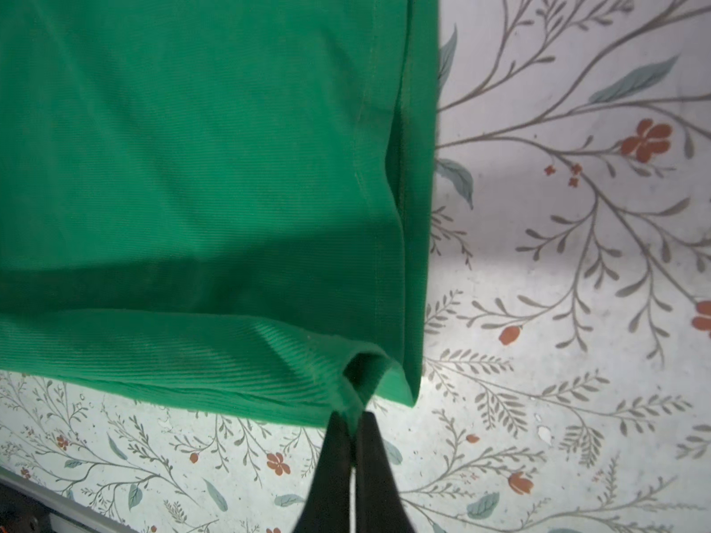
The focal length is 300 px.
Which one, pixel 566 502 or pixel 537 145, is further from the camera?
pixel 566 502

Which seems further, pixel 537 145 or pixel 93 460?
pixel 93 460

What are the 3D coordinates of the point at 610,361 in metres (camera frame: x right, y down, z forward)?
(0.118, 0.041, 0.140)

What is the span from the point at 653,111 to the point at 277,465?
27.5 centimetres

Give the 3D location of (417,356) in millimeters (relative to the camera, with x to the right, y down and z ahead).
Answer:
(34, 46, 162)

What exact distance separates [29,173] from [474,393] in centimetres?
33.2

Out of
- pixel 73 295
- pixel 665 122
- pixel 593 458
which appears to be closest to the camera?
pixel 665 122

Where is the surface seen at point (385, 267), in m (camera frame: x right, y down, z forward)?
(0.016, 0.000, 0.156)

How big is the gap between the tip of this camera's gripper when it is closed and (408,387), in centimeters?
7.8

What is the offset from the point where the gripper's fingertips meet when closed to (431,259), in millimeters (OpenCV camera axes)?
(41, -52, 58)

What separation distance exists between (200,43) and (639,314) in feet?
0.82

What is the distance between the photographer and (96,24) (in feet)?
0.57

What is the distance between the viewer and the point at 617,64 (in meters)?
0.12

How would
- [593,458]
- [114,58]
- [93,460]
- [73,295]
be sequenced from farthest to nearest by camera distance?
[93,460] > [73,295] > [114,58] > [593,458]

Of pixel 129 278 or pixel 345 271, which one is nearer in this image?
pixel 345 271

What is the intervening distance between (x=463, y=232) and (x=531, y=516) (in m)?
0.15

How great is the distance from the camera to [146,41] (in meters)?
0.17

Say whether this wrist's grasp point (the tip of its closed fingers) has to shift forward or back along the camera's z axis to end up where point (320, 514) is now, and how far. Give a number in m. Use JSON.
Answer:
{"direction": "back", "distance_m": 0.036}

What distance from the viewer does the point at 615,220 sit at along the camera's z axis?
12.8 centimetres

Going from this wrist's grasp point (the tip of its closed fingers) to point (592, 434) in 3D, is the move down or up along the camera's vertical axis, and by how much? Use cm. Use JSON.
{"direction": "down", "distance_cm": 2.9}

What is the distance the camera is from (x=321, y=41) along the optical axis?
0.14 m

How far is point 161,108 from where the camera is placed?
172 mm

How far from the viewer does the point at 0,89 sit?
20.8cm

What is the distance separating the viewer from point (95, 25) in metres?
0.17

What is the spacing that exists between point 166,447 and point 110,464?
0.269 ft

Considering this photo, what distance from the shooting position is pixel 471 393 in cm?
16.2

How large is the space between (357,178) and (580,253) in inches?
4.22
